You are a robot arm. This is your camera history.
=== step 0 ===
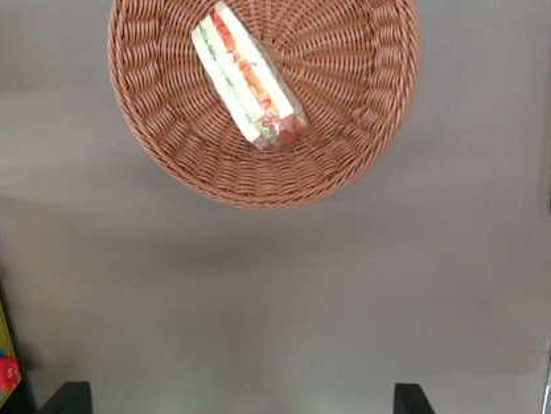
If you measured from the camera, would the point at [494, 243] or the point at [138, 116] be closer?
The point at [138, 116].

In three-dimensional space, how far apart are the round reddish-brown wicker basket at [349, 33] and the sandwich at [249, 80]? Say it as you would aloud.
One hundred thirty-two millimetres.

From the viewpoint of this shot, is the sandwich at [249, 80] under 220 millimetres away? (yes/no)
No.

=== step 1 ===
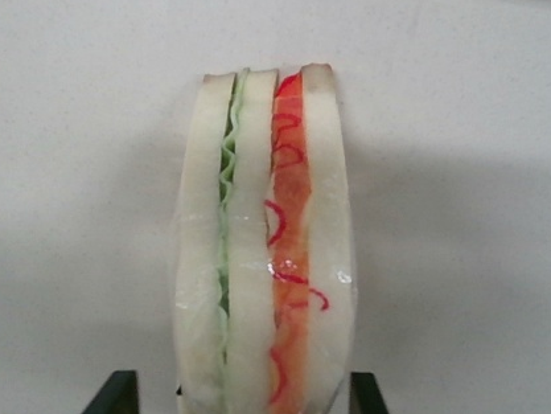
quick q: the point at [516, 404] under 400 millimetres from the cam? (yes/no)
Yes.

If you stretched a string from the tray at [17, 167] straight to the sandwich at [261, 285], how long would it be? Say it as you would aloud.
One hundred twenty millimetres.

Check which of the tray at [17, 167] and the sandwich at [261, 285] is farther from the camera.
The tray.

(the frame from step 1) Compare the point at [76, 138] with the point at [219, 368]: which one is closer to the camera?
The point at [219, 368].

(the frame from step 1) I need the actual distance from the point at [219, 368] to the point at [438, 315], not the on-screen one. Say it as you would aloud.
One hundred fourteen millimetres.

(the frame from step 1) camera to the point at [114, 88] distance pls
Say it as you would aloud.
One hundred eighty-eight millimetres.

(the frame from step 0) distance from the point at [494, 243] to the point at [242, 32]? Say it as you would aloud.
Three hundred seventy-five millimetres.

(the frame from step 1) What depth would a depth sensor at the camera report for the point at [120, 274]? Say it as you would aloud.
Two hundred seven millimetres.

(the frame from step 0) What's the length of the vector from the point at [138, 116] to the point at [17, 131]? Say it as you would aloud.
One hundred sixty-four millimetres.

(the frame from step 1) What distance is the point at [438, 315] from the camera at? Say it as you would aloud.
Two hundred nine millimetres.

